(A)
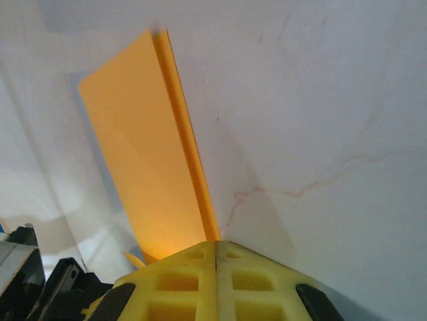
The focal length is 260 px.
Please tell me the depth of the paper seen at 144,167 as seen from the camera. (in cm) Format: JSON {"answer_cm": 12.6}
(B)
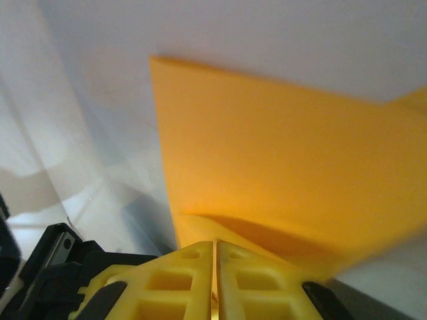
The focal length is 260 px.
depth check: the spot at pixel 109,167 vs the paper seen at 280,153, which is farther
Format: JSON {"answer": "spot at pixel 109,167"}
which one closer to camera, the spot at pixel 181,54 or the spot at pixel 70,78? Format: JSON {"answer": "spot at pixel 181,54"}
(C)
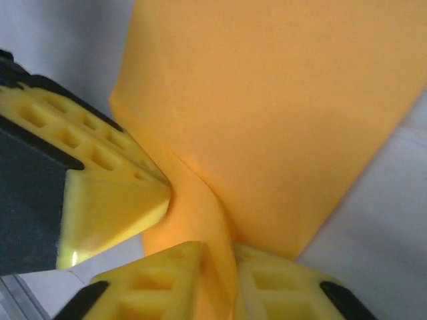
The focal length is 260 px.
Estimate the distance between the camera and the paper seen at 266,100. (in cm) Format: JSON {"answer_cm": 7.9}
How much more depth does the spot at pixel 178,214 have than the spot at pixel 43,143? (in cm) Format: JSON {"answer_cm": 3.2}
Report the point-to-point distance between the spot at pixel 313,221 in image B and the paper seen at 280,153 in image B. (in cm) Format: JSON {"answer_cm": 1.8}
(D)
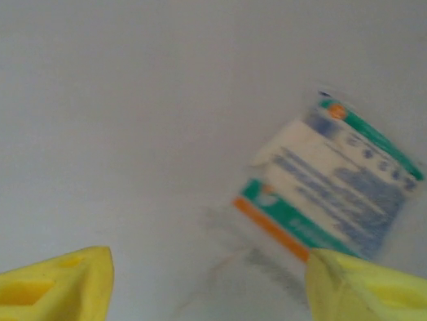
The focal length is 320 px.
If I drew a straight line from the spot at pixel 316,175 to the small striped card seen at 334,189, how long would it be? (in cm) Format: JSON {"answer_cm": 1.3}
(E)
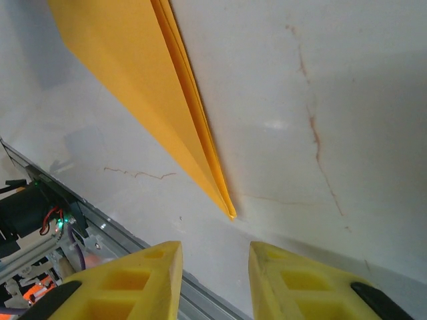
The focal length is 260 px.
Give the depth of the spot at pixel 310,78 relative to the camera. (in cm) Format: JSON {"answer_cm": 6.7}
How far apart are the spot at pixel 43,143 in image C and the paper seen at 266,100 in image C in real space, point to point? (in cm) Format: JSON {"answer_cm": 6.5}
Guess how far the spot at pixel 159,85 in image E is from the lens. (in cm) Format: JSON {"answer_cm": 10.8}
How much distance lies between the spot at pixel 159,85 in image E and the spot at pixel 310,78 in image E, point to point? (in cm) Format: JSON {"answer_cm": 6.3}
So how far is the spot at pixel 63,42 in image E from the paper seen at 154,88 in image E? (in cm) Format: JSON {"answer_cm": 8.4}
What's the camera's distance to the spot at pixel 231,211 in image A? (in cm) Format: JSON {"answer_cm": 8.4}
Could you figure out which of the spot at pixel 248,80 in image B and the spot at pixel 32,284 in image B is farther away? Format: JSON {"answer": "spot at pixel 32,284 in image B"}
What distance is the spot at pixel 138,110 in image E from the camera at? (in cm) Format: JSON {"answer_cm": 13.0}
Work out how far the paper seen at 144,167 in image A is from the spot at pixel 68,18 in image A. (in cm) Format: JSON {"answer_cm": 9.5}
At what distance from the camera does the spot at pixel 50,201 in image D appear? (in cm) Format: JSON {"answer_cm": 20.1}
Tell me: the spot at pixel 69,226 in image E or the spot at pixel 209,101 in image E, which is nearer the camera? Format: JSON {"answer": "spot at pixel 209,101 in image E"}
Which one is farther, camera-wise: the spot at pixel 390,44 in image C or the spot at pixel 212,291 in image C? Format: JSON {"answer": "spot at pixel 212,291 in image C"}
